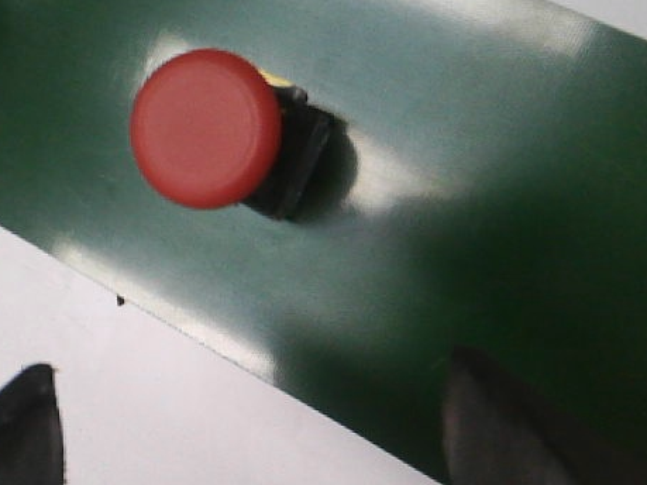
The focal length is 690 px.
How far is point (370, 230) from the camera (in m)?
0.223
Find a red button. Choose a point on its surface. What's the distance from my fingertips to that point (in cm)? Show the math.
Where the fingertips would meet: pixel (259, 409), depth ≈ 11.7 cm
Red button: pixel (205, 113), depth ≈ 17.0 cm
Ahead = object depth - fingertip depth = 17.0 - 11.7 = 5.3 cm
Right of the fingertips ≈ -1.3 cm
Down from the fingertips ≈ -5.9 cm
Distance = √(ahead² + right² + down²) = √(5.3² + (-1.3)² + (-5.9)²) = 8.0 cm
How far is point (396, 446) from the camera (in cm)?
22.4
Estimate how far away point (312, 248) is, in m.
0.228
